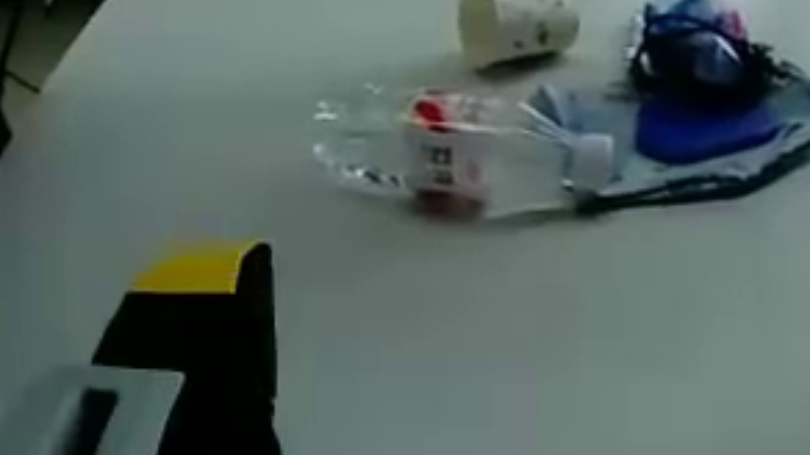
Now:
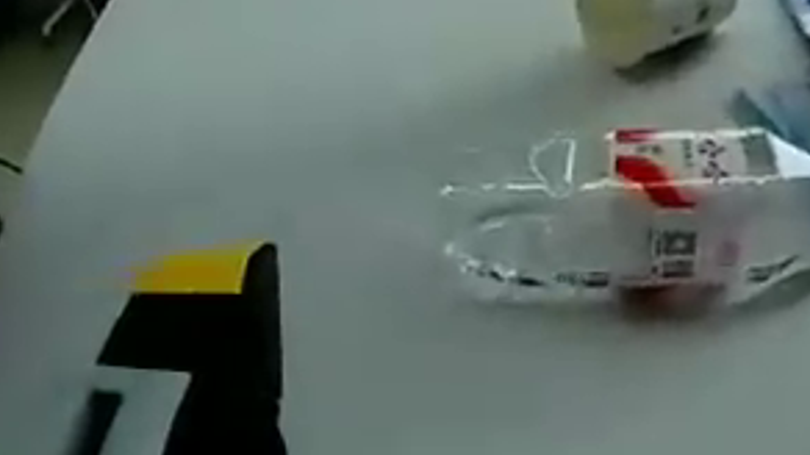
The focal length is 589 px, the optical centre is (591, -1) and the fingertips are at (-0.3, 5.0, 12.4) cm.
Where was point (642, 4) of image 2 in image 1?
[491, 21]
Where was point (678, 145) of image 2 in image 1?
[457, 101]
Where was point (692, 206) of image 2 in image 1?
[448, 133]
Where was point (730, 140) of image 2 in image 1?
[496, 105]
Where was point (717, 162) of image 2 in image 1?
[477, 114]
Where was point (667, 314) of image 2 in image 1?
[441, 214]
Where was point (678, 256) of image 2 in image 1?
[441, 166]
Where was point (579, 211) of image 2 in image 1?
[391, 129]
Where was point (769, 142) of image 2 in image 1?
[531, 115]
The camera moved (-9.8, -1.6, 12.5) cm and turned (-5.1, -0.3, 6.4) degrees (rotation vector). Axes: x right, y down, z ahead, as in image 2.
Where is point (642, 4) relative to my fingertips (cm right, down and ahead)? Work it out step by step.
In image 1: (491, 21)
Lens distortion: small
Corrected for the turn = (491, 21) rotated by (5.1, 0.3, -6.4) degrees = (494, -21)
Shift in x = 494 − 642 = -148 px
Pixels from centre = 494 − 591 = -97 px
Depth = (focal length × move right − pixels from centre × move ahead) ÷ shift = (589 × (-9.8) − (-97) × 12.5) ÷ (-148) = (-5772.2 − (-1212.5)) ÷ (-148) = -4559.7 ÷ (-148) = 30.8 cm
Right of the camera = (x − centre x) × depth ÷ focal length = (642 − 591) × 30.8 ÷ 589 = 2.7 cm
Down from the camera = (y − centre y) × depth ÷ focal length = (4 − (-1)) × 30.8 ÷ 589 = 0.3 cm
Offset = (right, down, depth) − fingertips = (2.7, 0.3, 30.8) − (-0.3, 5.0, 12.4) = (3.0, -4.7, 18.4) cm
Would the fingertips close on that exact spot? no
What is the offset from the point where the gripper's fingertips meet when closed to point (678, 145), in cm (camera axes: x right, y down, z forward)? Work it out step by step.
In image 1: (457, 101)
Lens distortion: small
Corrected for the turn = (457, 101) rotated by (5.1, 0.3, -6.4) degrees = (471, 62)
Shift in x = 471 − 678 = -207 px
Pixels from centre = 471 − 591 = -120 px
Depth = (focal length × move right − pixels from centre × move ahead) ÷ shift = (589 × (-9.8) − (-120) × 12.5) ÷ (-207) = (-5772.2 − (-1500)) ÷ (-207) = -4272.2 ÷ (-207) = 20.6 cm
Right of the camera ≈ 3.1 cm
Down from the camera ≈ 5.3 cm
Offset = (right, down, depth) − fingertips = (3.1, 5.3, 20.6) − (-0.3, 5.0, 12.4) = (3.4, 0.3, 8.2) cm
Would the fingertips close on that exact spot? no
